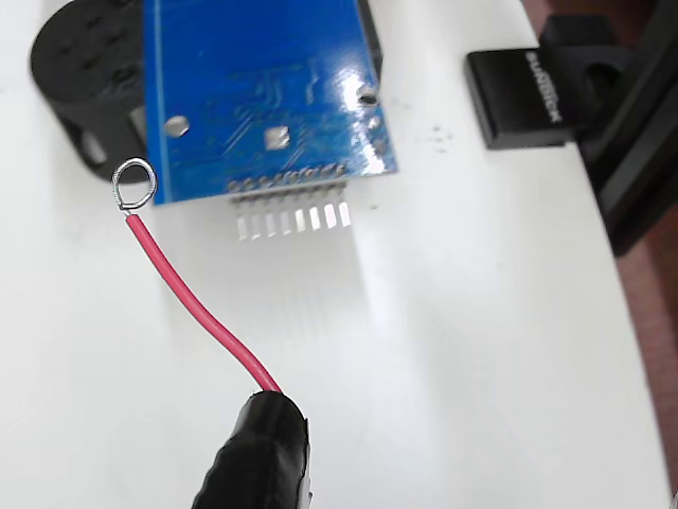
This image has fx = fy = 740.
**Question:** Camera distance of the spot at (144, 458)? (in centimetres) Roughly is fine.
**Answer:** 29 centimeters

**Question:** With the spot at (359, 157) as zero, what's the depth of the spot at (125, 140)? (in centimetres) Roughly is fine.
**Answer:** 4 centimeters

**Question:** Please identify which of the spot at (94, 54) and the spot at (609, 194) is nearest the camera.
**Answer:** the spot at (94, 54)

